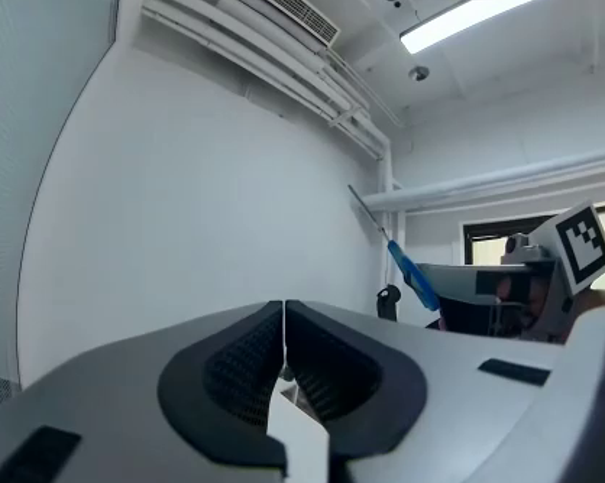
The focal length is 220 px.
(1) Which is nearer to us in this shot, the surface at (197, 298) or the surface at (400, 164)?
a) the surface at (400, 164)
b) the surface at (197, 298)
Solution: b
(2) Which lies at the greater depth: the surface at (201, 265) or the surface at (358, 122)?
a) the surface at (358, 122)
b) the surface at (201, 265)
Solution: a
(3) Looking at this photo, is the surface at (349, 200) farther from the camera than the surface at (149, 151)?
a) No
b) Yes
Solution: b
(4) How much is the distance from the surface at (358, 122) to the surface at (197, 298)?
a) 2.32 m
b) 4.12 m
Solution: a
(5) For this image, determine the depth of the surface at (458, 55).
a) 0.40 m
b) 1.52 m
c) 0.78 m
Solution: b
